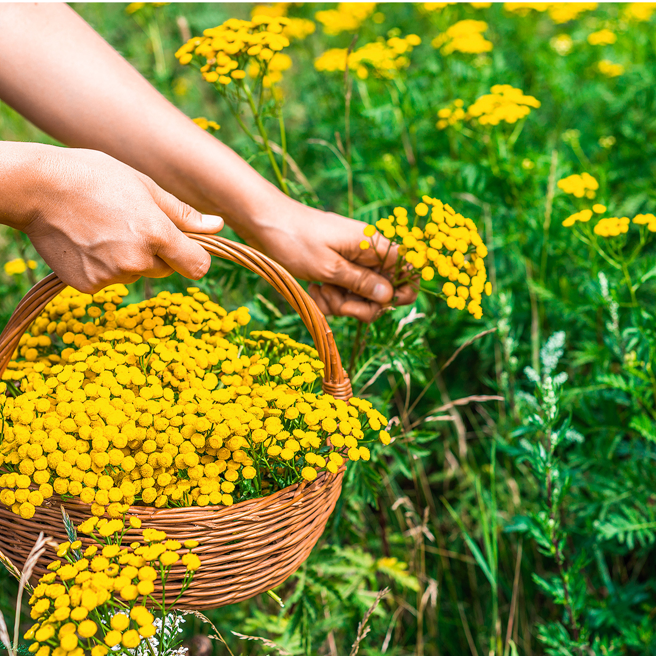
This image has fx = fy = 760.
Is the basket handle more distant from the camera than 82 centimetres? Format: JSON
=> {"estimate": false}
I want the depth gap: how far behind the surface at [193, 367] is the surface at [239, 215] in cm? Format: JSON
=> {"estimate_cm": 13.4}
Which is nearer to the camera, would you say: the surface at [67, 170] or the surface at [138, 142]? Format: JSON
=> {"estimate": "surface at [67, 170]"}
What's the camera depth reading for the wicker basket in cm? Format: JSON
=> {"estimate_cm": 45.1}
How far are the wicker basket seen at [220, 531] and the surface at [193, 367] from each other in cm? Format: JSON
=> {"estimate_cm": 11.4}
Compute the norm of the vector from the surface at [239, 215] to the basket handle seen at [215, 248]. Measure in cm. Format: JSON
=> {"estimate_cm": 13.2}
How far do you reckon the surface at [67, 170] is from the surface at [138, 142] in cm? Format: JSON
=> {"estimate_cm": 14.4}
